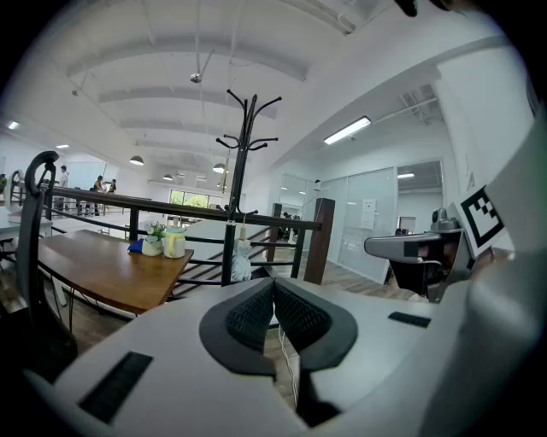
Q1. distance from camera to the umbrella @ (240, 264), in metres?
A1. Its depth is about 0.64 m.

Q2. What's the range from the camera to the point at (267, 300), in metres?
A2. 0.09 m or so.

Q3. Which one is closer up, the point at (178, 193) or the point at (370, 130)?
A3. That's the point at (370, 130).

